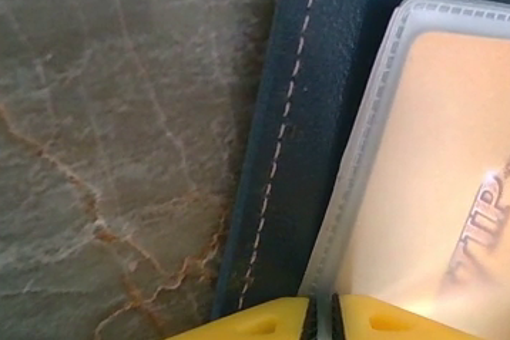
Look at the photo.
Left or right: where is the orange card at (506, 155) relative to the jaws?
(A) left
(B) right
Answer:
B
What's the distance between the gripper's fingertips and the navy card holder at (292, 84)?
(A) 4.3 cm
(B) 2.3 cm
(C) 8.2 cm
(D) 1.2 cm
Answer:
A
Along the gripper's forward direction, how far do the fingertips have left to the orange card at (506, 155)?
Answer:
1.1 cm
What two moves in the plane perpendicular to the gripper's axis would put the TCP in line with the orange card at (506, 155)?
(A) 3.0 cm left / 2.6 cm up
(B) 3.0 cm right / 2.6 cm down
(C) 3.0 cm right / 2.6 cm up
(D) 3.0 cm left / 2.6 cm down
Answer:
C
